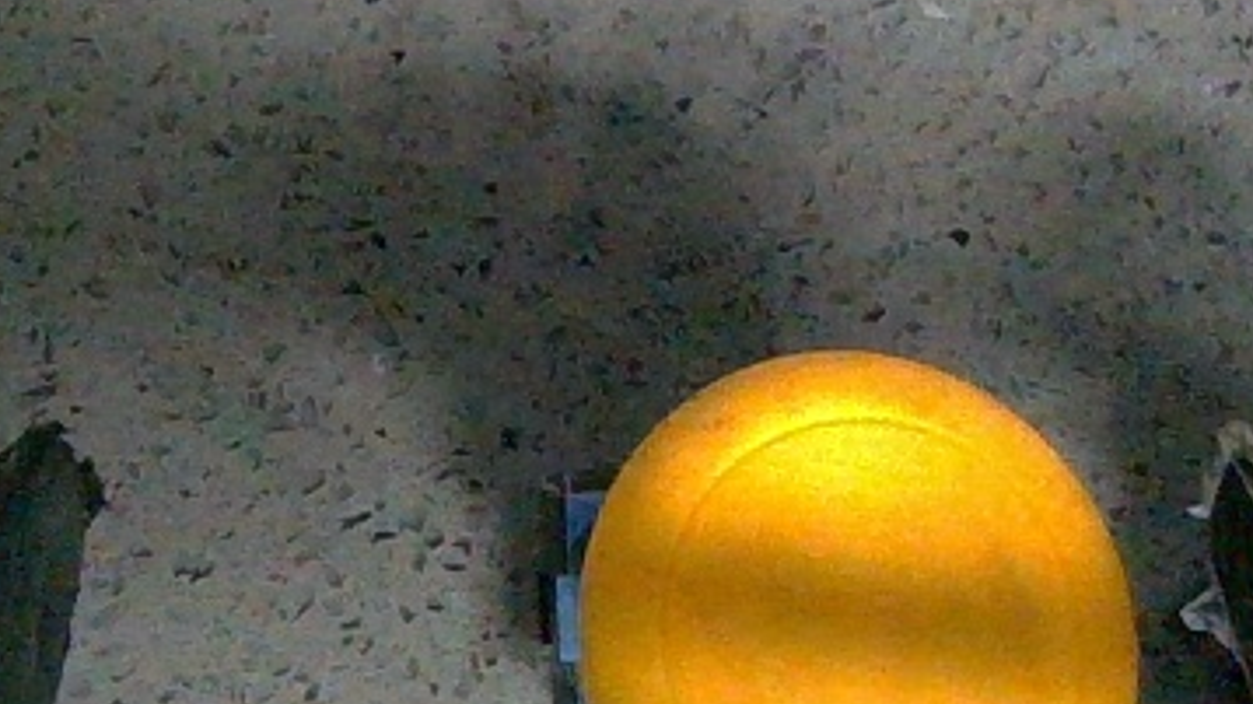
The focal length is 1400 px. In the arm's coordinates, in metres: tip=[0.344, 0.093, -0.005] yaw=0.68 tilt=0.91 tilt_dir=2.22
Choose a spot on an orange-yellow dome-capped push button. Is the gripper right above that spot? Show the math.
Orange-yellow dome-capped push button: at (862, 642)
Where the gripper would land: (632, 482)
Offset right in the image: about 0.012 m
Offset up in the image: about -0.012 m
Image right, in the arm's axes = (cos(yaw), sin(yaw)) = (cos(0.68), sin(0.68)) = (0.778, 0.629)
Image up, in the arm's axes = (-sin(yaw), cos(yaw)) = (-0.629, 0.778)
Move = offset right * image right + offset up * image up = 0.012 * (0.778, 0.629) + (-0.012) * (-0.629, 0.778) = (0.017, -0.002) m
Target = tip + move = (0.344, 0.093) + (0.017, -0.002) = (0.361, 0.091) m
Distance to move = sqrt(0.017^2 + (-0.002)^2) = 0.017 m
Lined up (within 0.02 m)? 0.017 < 0.02, so yes
